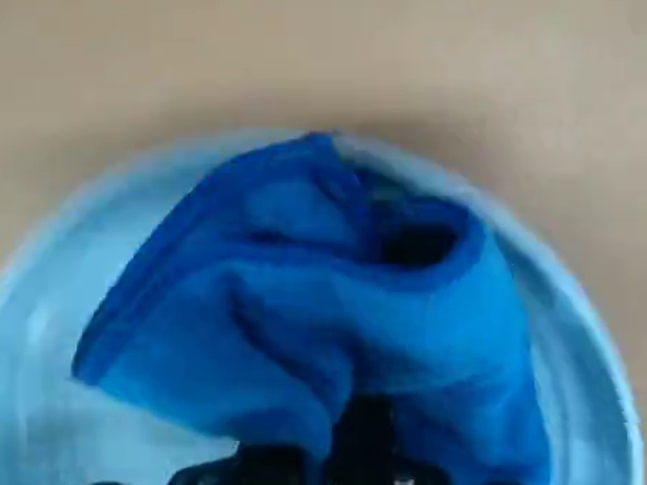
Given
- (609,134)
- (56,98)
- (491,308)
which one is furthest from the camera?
(56,98)

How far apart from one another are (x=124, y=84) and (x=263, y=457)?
117 millimetres

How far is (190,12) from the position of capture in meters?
0.16

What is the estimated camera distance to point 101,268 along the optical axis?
0.546ft

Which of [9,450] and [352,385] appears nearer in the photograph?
[352,385]

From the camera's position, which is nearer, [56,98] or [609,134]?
[609,134]

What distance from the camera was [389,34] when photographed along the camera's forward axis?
15.6 centimetres

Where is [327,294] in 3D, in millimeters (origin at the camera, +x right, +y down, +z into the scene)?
(1, 12, 129)

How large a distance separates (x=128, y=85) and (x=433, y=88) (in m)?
0.09

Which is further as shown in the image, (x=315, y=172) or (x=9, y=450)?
(x=9, y=450)

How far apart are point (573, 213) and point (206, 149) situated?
0.11 meters

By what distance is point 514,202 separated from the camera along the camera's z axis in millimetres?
158

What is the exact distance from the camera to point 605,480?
14.9 centimetres

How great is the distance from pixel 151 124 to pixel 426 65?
84mm

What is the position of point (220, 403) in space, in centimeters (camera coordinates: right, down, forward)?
(-2.4, 3.8, 13.0)

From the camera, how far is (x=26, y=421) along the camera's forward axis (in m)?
0.18

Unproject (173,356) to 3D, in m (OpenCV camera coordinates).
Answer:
(-0.035, 0.027, 0.132)

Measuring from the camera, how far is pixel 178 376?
0.435 ft

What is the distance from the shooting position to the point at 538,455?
5.73 inches

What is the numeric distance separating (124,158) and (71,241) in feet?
0.10

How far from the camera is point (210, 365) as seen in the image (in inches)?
5.18

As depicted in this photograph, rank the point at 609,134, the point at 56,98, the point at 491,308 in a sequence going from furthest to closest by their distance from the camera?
the point at 56,98 > the point at 609,134 > the point at 491,308

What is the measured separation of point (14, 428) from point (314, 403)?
10.9cm
